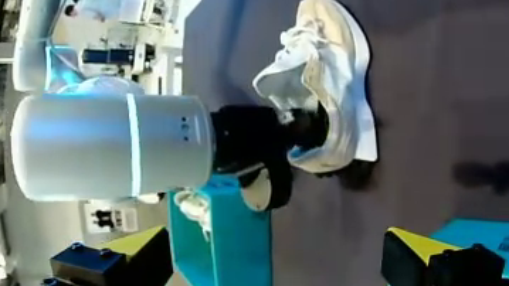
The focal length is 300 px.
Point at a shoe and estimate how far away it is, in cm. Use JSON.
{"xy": [319, 67], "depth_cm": 38.9}
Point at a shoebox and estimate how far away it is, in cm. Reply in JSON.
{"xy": [226, 268], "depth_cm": 57.1}
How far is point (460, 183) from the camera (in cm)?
30.5
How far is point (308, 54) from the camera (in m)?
0.393
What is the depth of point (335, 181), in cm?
48.1
